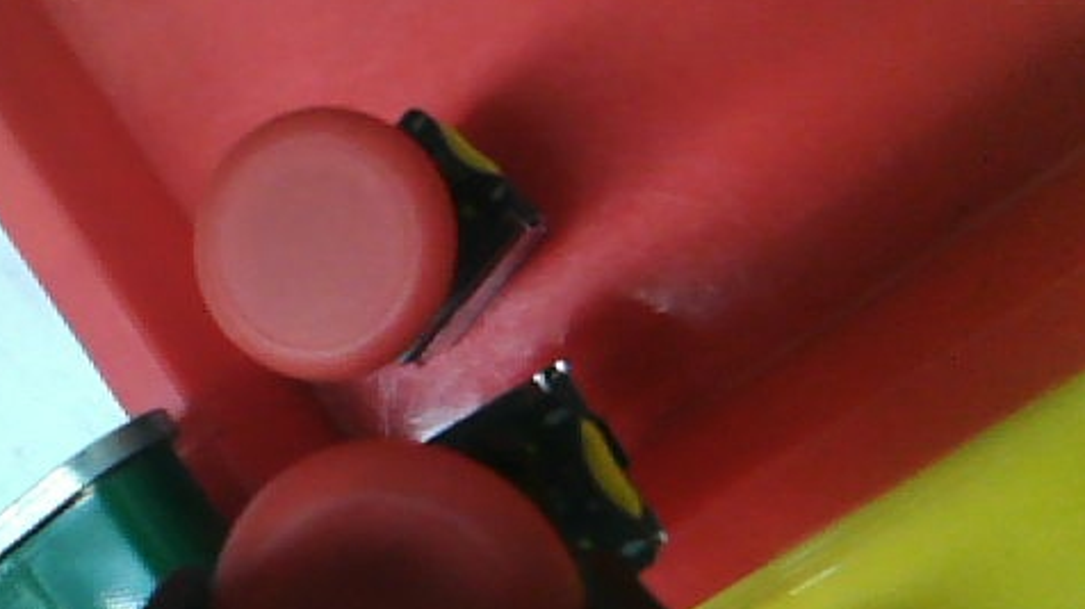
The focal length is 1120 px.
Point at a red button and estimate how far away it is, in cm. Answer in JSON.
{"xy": [327, 222], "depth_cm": 15.6}
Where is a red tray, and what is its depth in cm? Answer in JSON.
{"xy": [787, 67], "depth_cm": 20.8}
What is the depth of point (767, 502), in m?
0.19
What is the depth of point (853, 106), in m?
0.20
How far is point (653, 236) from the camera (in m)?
0.22
